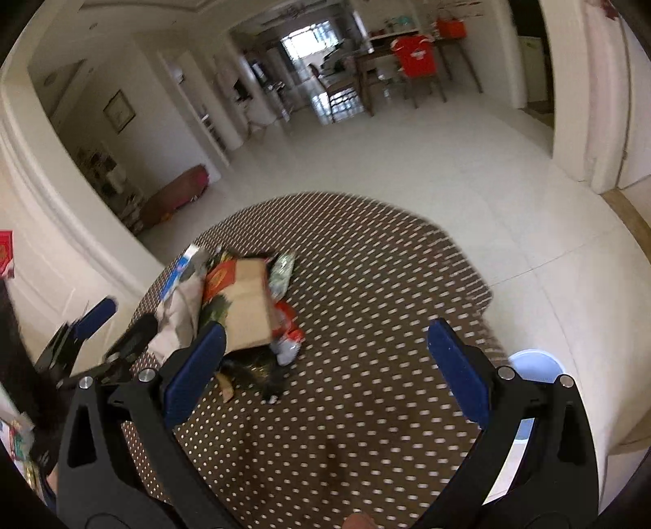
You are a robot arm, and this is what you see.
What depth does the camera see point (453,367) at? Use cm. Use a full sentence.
Point (453,367) lies at roughly 8 cm from the camera.
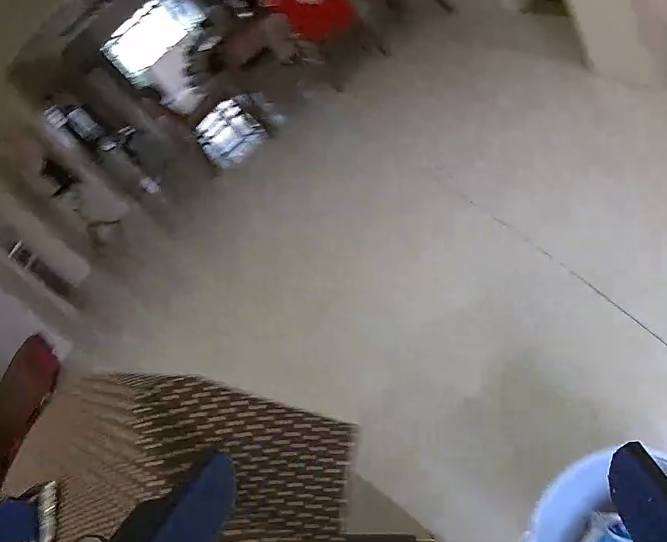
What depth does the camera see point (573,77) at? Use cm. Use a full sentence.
Point (573,77) lies at roughly 173 cm from the camera.
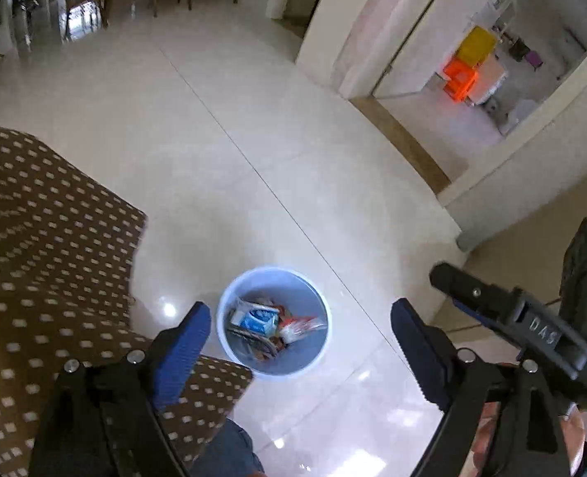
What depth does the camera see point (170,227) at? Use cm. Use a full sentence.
Point (170,227) lies at roughly 86 cm from the camera.
